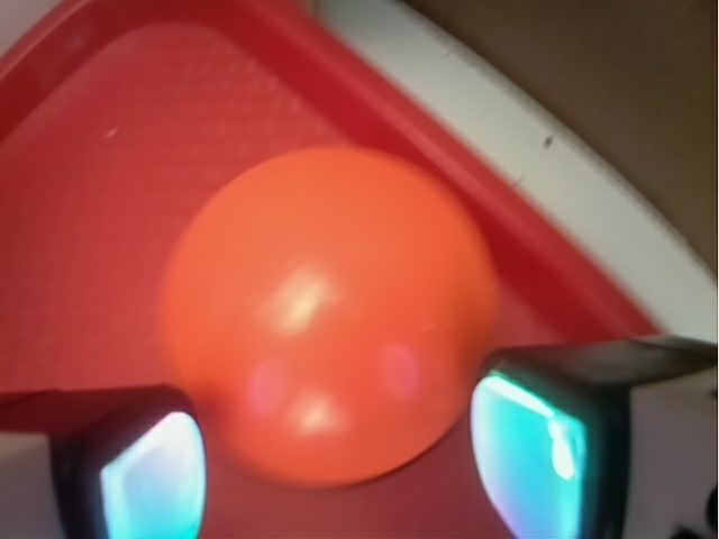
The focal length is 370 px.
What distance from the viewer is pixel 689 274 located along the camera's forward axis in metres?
0.114

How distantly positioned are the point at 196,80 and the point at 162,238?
0.186ft

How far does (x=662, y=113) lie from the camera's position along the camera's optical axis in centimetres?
9.6

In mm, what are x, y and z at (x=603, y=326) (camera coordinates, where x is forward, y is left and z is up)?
(99, -73, -14)

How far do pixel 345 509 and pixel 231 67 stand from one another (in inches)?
5.62

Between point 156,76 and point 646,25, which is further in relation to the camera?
point 156,76

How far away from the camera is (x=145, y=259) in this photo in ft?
0.364

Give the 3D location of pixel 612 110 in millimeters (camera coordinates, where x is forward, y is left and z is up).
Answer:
(107, -84, 51)

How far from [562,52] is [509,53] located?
0.017m

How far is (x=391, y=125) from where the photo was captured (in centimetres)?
10.9

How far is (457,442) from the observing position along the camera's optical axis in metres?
0.101

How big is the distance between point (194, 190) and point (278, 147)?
1.17 inches

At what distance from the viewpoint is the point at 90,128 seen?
0.392 ft

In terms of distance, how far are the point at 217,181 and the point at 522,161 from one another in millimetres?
99

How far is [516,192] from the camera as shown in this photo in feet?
0.335

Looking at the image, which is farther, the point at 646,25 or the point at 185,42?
the point at 185,42

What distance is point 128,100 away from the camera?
0.121m

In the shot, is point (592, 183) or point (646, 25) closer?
point (646, 25)

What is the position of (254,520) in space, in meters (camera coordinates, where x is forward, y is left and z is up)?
(0.097, 0.024, -0.067)

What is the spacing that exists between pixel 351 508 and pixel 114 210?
113mm

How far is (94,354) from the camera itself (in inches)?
4.16
